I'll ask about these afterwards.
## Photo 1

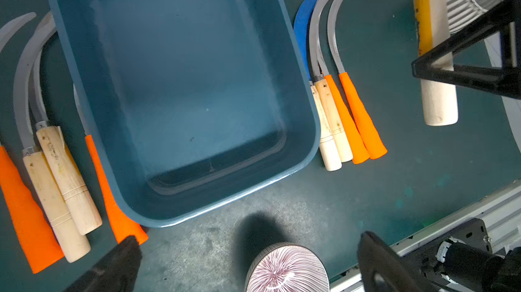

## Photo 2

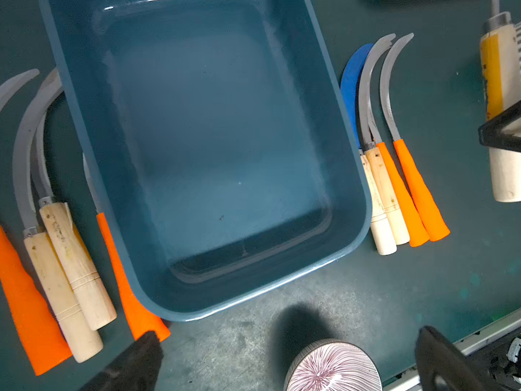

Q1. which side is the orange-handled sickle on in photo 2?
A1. Right.

